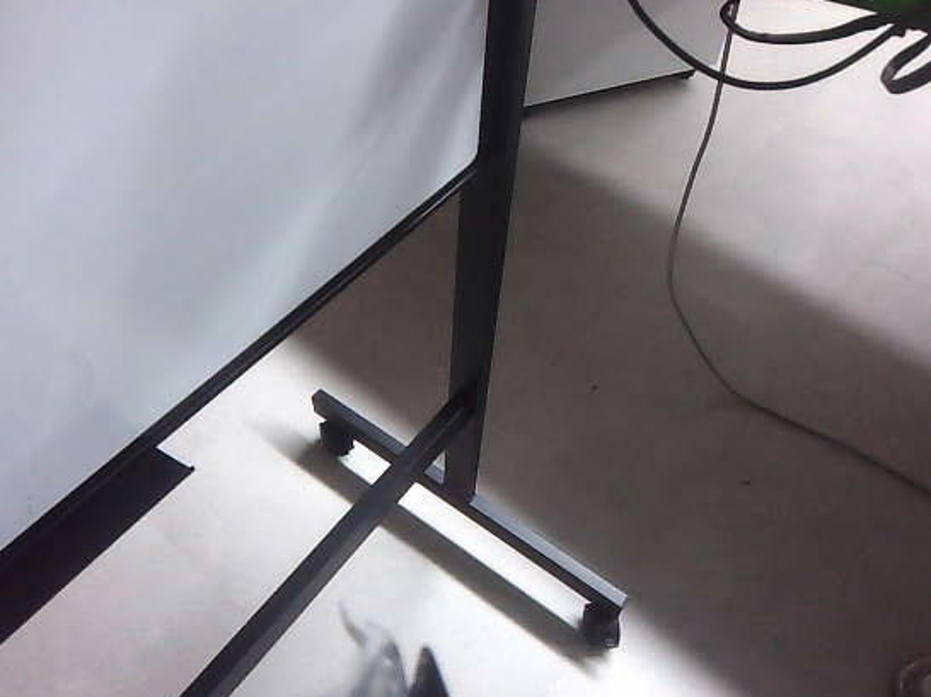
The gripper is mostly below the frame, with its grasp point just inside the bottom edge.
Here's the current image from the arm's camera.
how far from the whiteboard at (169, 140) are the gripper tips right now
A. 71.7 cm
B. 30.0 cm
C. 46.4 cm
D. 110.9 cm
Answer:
B.
